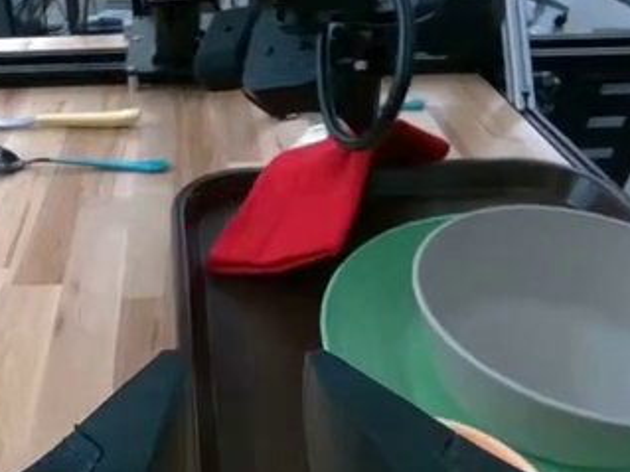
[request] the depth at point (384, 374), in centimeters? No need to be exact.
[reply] 39
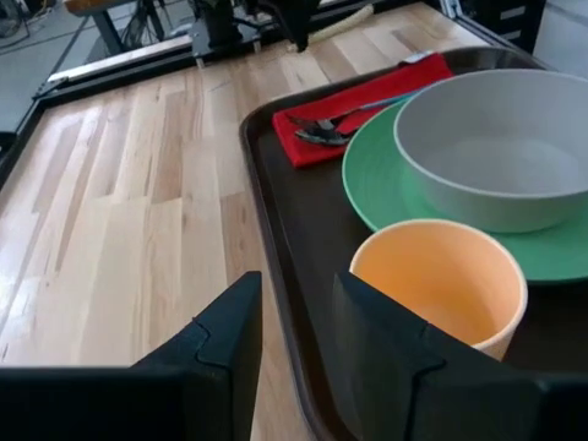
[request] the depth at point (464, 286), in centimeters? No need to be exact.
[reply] 25
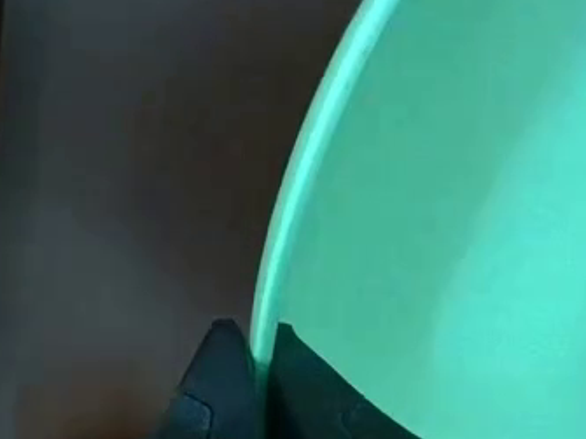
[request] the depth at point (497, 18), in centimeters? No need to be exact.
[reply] 12
